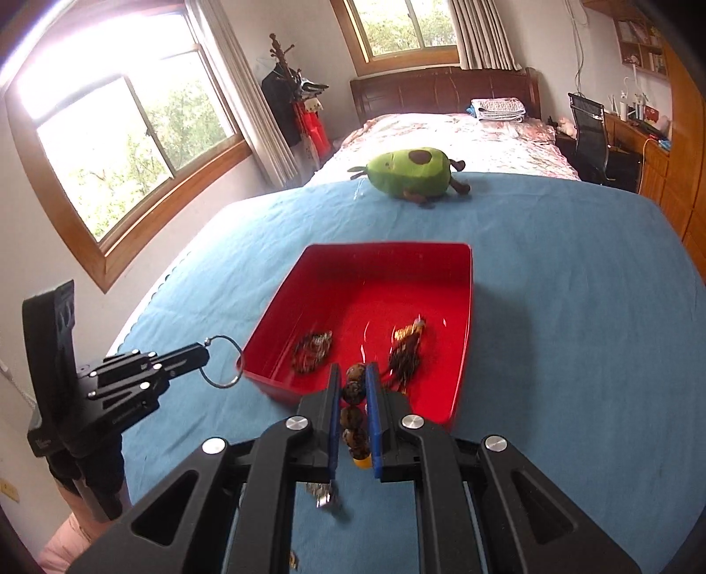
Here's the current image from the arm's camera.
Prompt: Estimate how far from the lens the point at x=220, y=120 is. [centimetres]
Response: 154.4

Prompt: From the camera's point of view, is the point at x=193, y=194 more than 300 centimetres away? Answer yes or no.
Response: no

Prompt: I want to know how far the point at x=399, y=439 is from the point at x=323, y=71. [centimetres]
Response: 302.2

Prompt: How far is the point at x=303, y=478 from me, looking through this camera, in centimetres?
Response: 6.3

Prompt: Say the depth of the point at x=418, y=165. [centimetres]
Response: 48.0

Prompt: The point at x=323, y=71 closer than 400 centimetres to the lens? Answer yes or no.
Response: yes

